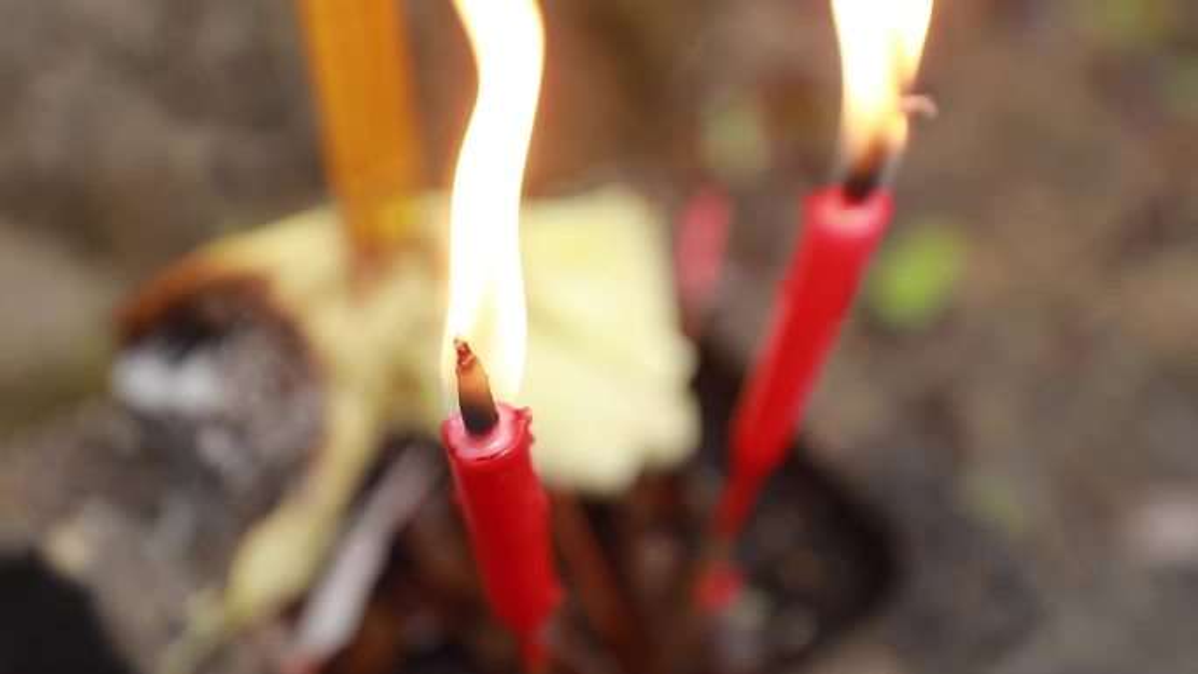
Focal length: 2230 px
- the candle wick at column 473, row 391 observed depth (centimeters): 24.2
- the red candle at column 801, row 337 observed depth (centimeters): 30.3
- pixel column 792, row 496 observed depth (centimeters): 43.4
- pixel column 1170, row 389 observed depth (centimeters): 44.9
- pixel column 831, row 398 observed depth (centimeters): 44.1
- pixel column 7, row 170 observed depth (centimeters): 44.6
